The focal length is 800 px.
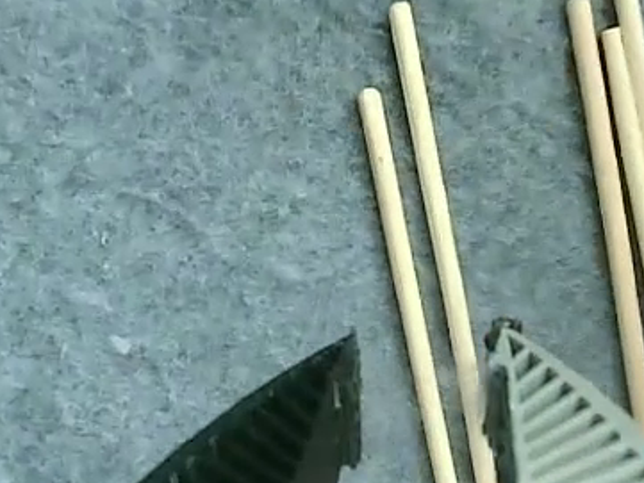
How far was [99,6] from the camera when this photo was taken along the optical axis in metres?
0.19

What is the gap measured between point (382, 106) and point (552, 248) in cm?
5.7

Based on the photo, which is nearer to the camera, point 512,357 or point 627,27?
point 512,357

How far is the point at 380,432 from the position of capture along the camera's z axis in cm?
21.0

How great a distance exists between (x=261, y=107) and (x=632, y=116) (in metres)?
0.09

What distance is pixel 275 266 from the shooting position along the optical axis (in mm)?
202

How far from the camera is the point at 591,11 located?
190 mm

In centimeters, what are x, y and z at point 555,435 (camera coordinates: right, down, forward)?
(3.0, 2.5, 10.1)

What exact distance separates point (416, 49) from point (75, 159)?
85mm

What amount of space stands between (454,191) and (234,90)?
59mm

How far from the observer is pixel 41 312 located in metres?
0.20

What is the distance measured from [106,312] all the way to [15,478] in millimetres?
49

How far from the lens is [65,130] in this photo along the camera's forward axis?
19.7cm

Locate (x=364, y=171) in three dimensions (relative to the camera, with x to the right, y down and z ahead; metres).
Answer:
(0.011, -0.017, 0.199)

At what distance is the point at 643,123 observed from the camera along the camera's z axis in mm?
194

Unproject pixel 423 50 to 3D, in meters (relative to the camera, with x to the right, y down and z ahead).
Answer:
(0.025, -0.046, 0.194)

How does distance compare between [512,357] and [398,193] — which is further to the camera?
[398,193]

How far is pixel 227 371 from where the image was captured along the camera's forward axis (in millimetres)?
206

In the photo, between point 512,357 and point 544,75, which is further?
point 544,75

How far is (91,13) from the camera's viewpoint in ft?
0.63

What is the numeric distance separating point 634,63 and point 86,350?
0.15 metres
